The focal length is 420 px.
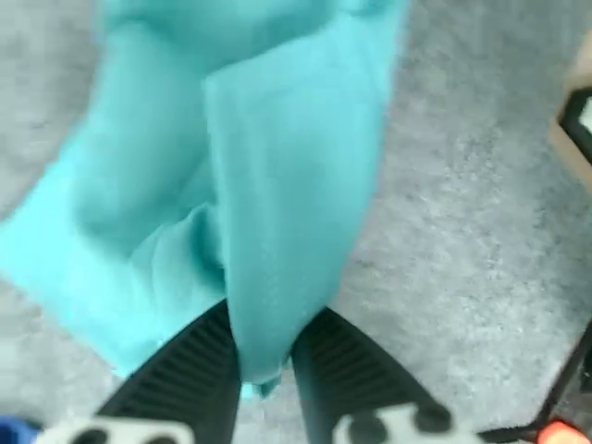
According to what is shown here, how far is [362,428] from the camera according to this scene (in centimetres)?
7.3

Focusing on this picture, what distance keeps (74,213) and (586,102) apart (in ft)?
0.706

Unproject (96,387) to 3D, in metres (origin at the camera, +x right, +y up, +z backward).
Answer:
(-0.103, -0.085, -0.218)

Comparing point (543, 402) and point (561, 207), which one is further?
point (543, 402)

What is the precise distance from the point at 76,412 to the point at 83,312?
0.068 metres

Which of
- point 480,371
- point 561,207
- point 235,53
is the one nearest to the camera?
point 235,53

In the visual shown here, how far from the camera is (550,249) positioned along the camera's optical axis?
18.1 centimetres

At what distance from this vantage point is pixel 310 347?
0.348 feet

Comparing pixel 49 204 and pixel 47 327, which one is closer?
pixel 49 204

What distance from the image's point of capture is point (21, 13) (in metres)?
0.171

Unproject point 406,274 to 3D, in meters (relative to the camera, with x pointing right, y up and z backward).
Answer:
(0.050, -0.023, -0.189)

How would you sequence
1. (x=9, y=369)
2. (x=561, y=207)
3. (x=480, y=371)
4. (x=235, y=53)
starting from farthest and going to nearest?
1. (x=9, y=369)
2. (x=480, y=371)
3. (x=561, y=207)
4. (x=235, y=53)

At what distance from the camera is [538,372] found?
19.5 centimetres

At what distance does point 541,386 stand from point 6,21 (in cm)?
28.6

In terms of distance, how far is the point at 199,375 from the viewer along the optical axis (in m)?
0.093

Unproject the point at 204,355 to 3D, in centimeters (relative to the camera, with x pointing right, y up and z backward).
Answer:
(-2.1, -3.1, -9.9)

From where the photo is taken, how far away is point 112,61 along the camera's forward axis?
171mm

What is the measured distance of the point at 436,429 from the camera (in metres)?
0.072

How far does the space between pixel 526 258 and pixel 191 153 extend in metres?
0.150

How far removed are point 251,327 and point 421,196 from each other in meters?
0.099

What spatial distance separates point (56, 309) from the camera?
202mm

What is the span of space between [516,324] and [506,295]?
15 mm

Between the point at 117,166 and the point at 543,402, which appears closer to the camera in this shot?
the point at 117,166
